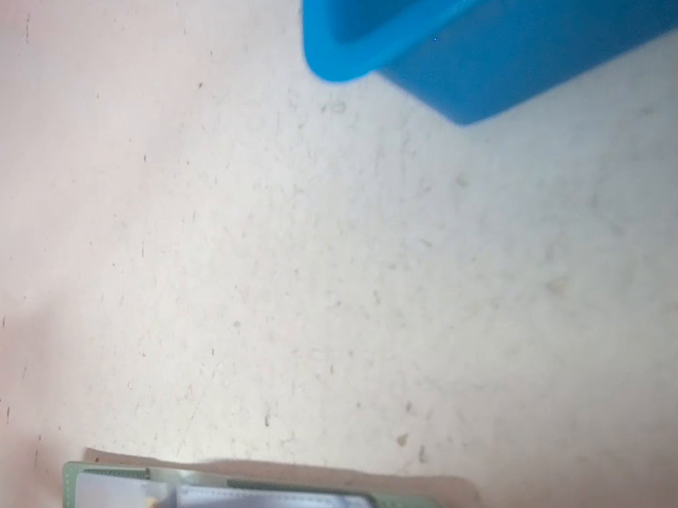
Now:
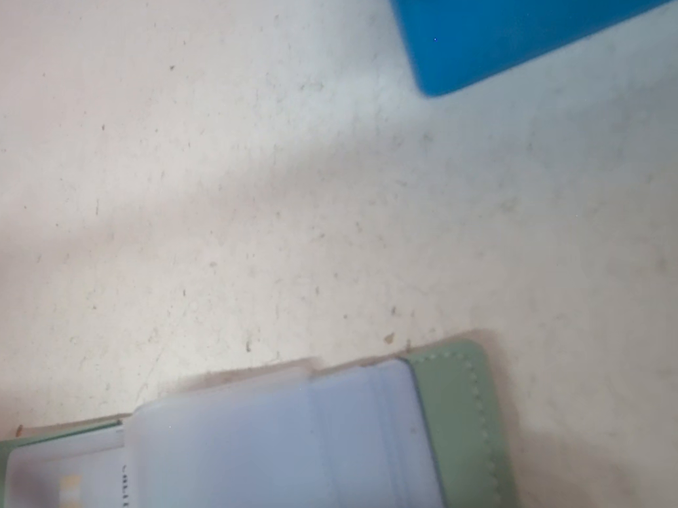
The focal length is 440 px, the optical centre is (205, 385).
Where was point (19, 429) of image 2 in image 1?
[92, 453]
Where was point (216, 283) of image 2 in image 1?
[239, 345]
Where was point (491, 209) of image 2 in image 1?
[533, 288]
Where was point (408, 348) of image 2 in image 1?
[422, 455]
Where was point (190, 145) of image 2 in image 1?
[217, 182]
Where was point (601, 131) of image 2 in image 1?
out of view
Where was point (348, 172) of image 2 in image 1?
[368, 224]
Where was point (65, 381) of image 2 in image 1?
[125, 424]
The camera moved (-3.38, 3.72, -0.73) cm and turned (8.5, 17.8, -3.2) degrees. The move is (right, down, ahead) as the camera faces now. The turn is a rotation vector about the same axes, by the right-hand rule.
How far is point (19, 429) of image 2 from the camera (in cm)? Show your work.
In image 1: (92, 453)
Lens distortion: small
Corrected for the turn = (92, 453) rotated by (-8.5, -17.8, 3.2) degrees = (-87, 526)
Shift in x = -87 - 19 = -106 px
Pixels from centre = -87 - 205 = -292 px
Depth = (focal length * move right - pixels from centre * move ahead) / shift = (440 * (-3.38) - (-292) * (-0.73)) / (-106) = (-1487.2 - 213.16) / (-106) = -1700.36 / (-106) = 16.0 cm
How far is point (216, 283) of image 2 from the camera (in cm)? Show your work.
In image 1: (239, 345)
Lens distortion: small
Corrected for the turn = (239, 345) rotated by (-8.5, -17.8, 3.2) degrees = (101, 409)
Shift in y = 409 - 283 = 126 px
Pixels from centre = 409 - 385 = 24 px
Depth = (focal length * move down - pixels from centre * move ahead) / shift = (440 * 3.72 - 24 * (-0.73)) / 126 = (1636.8 - (-17.52)) / 126 = 1654.32 / 126 = 13.1 cm
